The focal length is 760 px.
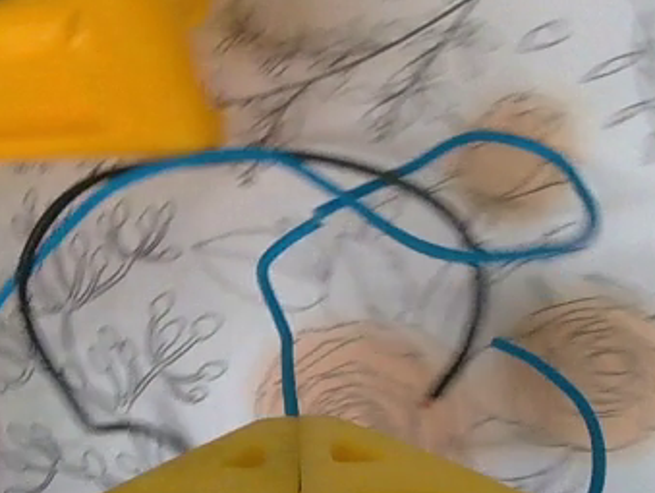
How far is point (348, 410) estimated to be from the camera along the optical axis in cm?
14.1

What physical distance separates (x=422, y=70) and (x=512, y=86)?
1.6 cm

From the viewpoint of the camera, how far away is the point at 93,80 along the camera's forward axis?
0.325 ft

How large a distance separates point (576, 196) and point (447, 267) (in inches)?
0.98

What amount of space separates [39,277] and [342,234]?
0.06 metres

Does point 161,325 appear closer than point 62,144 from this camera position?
No

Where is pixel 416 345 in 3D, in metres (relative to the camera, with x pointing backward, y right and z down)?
(-0.137, 0.016, 0.017)

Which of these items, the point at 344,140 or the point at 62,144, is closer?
the point at 62,144

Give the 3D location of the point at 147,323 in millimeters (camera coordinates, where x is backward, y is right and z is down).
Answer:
(-147, -35, 15)

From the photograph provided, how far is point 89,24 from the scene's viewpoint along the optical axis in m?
0.09

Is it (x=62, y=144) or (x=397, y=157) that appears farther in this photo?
(x=397, y=157)

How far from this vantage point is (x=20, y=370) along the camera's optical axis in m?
0.15

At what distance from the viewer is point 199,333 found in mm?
145

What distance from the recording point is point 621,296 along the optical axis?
12.9 cm

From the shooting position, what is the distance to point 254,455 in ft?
0.27

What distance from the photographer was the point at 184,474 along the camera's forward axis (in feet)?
0.26

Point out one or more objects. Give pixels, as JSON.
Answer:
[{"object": "black wire", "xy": [53, 211]}, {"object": "blue cable", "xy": [439, 151]}]

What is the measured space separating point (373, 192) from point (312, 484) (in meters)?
0.07
